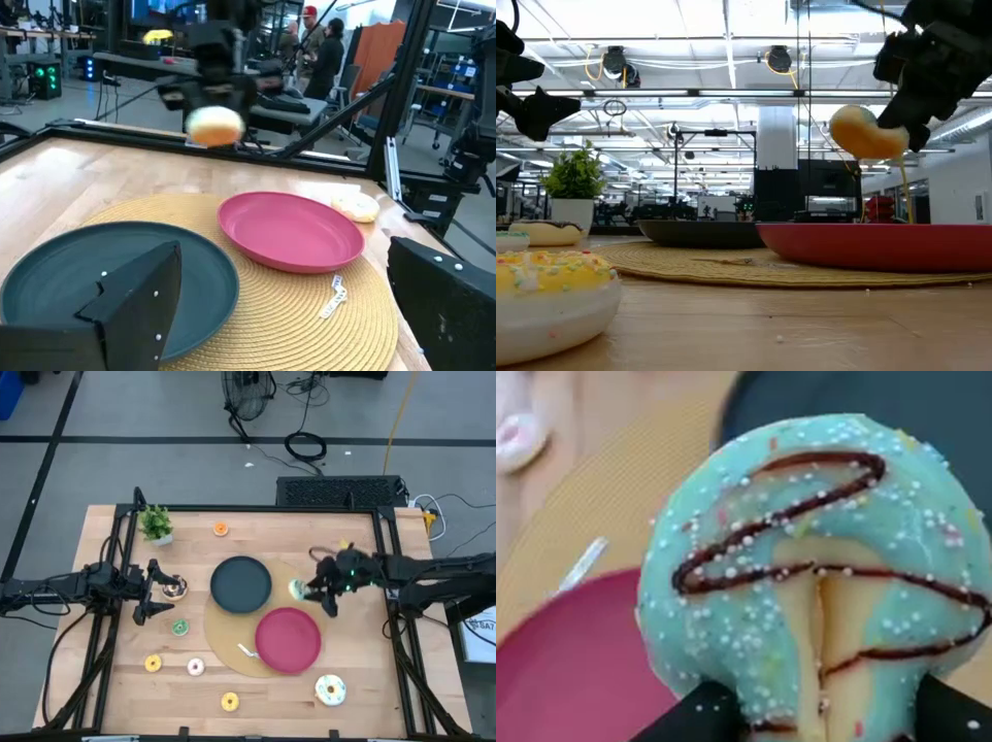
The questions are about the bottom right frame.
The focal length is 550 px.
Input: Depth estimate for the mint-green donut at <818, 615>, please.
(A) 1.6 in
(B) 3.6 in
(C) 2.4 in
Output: B
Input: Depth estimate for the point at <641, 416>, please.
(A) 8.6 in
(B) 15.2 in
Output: B
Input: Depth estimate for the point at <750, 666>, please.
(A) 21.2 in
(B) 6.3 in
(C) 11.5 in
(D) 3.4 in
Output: D
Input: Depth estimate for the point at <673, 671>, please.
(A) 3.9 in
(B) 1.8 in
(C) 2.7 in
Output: A
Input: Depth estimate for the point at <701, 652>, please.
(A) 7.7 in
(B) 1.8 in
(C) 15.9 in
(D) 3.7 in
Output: D
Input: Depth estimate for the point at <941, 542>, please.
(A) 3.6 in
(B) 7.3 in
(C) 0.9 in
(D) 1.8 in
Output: A
